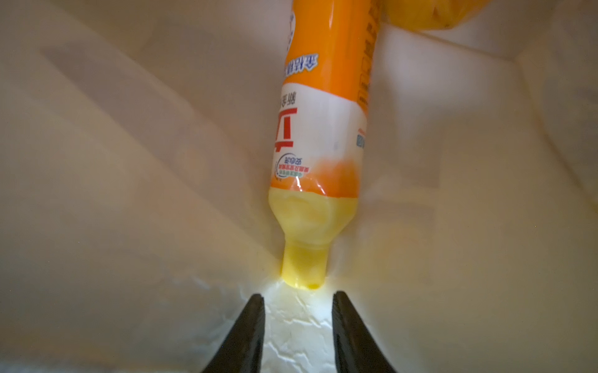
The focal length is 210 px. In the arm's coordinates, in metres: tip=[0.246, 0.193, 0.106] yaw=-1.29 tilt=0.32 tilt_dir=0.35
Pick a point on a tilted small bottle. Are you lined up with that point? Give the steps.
Tilted small bottle: at (324, 145)
Spot straight below the gripper: (300, 271)
Gap right in the picture ≈ 0.011 m
Gap up in the picture ≈ 0.068 m
Picture right, in the arm's axes = (cos(yaw), sin(yaw)) = (cos(-1.29), sin(-1.29)) = (0.277, -0.961)
Picture up, in the arm's axes = (-sin(yaw), cos(yaw)) = (0.961, 0.277)
Move = gap right × picture right + gap up × picture up = 0.011 × (0.277, -0.961) + 0.068 × (0.961, 0.277) = (0.068, 0.008) m
Target = tip + move = (0.246, 0.193) + (0.068, 0.008) = (0.314, 0.201) m
Distance to move = √(0.068² + 0.008²) = 0.068 m
Lined up (within 0.02 m)? 0.068 ≥ 0.02, so no
